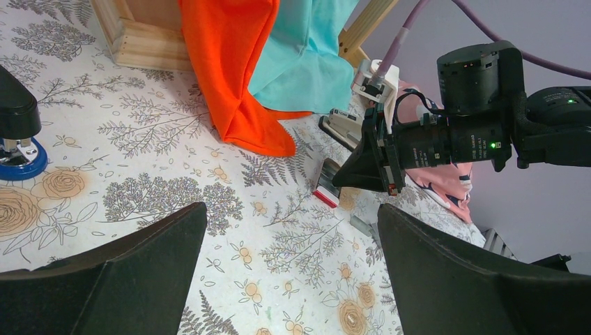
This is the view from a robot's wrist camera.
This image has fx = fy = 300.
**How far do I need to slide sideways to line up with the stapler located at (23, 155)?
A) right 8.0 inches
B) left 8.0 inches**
B) left 8.0 inches

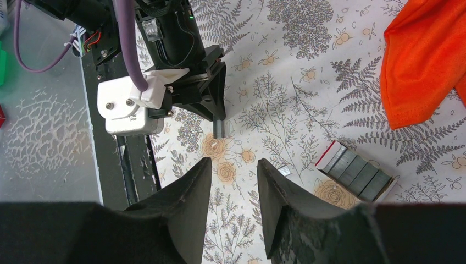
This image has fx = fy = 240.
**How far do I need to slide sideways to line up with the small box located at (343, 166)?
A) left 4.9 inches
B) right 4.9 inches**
B) right 4.9 inches

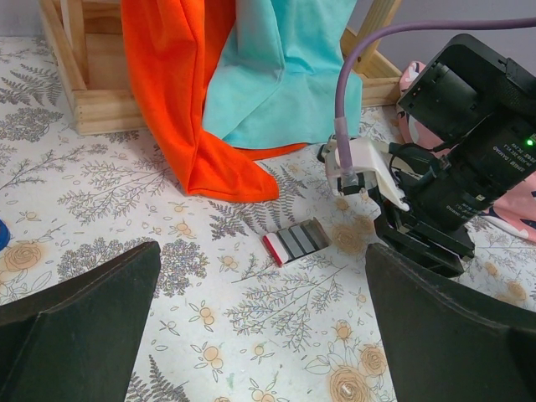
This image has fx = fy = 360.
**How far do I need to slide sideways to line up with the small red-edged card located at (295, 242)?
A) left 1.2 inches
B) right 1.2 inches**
B) right 1.2 inches

